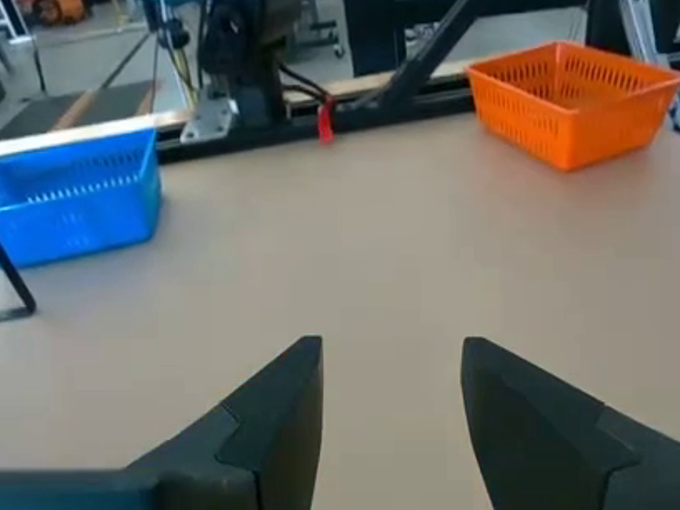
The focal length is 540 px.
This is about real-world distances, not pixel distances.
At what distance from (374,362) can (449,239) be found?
0.457 ft

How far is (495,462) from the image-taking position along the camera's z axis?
0.09m

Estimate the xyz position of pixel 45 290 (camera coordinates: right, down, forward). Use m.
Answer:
(-0.245, 0.030, 0.448)

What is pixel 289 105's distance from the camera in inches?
24.71

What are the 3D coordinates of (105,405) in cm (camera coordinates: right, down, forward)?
(-14.4, 9.3, 32.9)

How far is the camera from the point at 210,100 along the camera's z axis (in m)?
0.60

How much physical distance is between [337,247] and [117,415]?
7.93 inches

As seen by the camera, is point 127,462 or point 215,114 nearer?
point 127,462

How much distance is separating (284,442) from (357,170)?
0.49 meters

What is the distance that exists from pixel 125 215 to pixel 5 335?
0.421 ft

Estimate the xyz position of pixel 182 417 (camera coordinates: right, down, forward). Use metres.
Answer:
(-0.092, 0.095, 0.312)

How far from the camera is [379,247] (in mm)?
425

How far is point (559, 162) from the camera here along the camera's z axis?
471mm

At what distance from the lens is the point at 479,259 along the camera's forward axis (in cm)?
39.3

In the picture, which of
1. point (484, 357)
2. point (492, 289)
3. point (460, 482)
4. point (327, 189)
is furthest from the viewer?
point (327, 189)

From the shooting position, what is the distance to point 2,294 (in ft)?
1.48

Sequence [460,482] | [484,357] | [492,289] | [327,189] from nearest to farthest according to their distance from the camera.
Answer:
[484,357] → [460,482] → [492,289] → [327,189]

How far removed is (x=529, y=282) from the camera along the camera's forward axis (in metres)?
0.36

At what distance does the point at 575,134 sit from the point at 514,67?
153 millimetres

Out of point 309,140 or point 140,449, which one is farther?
point 309,140

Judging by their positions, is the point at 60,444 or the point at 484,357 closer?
the point at 484,357

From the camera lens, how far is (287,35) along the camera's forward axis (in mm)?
540

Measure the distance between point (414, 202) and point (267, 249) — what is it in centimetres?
13.5
